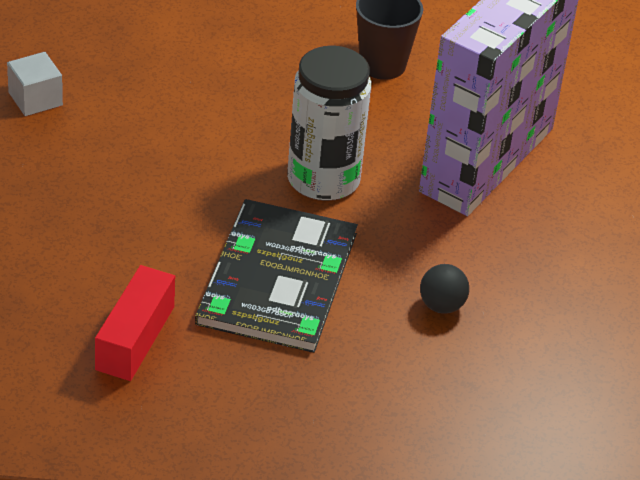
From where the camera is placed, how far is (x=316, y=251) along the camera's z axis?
1.974m

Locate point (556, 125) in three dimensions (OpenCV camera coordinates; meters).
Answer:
(0.257, -0.124, 2.163)

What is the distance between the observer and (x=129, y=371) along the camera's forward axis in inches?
72.47

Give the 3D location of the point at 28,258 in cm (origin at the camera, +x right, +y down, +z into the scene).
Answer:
(-28.7, 1.8, 195.8)

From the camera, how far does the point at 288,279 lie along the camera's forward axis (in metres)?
1.943

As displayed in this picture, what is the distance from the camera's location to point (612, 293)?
6.496 ft

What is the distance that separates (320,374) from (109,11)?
59.2 centimetres

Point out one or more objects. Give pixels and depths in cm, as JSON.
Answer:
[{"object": "jar", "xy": [329, 122], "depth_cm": 196.9}, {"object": "ball", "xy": [444, 288], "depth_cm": 191.0}]

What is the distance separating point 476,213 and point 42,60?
0.488m

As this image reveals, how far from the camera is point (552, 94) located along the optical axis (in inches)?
82.80

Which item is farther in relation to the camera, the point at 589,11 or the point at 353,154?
the point at 589,11

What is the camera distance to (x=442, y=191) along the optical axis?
204.7cm

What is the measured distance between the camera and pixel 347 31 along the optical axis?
2258mm

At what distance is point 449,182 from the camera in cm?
203.4

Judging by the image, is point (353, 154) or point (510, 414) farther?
point (353, 154)

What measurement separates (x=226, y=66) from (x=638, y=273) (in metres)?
0.517

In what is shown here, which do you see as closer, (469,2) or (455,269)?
(455,269)

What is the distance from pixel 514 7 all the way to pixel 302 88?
0.737 feet
